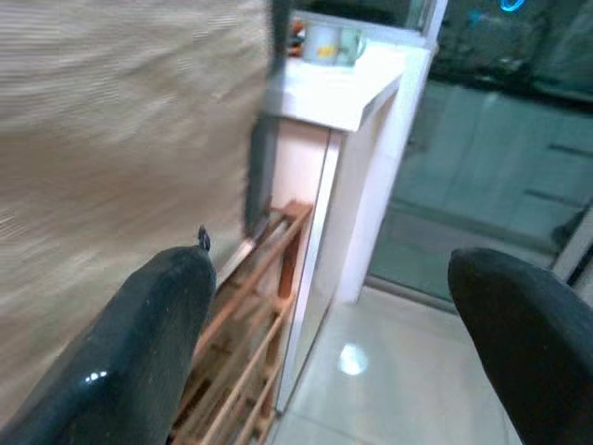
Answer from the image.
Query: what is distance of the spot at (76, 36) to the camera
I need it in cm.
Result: It's roughly 16.1 cm from the lens.
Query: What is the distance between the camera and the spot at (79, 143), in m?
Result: Close to 0.176 m.
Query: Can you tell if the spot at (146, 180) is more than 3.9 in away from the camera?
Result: Yes.
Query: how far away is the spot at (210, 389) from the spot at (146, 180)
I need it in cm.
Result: I get 32.8 cm.
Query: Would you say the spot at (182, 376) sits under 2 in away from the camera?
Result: No.
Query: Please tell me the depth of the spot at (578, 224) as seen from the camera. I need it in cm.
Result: Close to 105.2 cm.
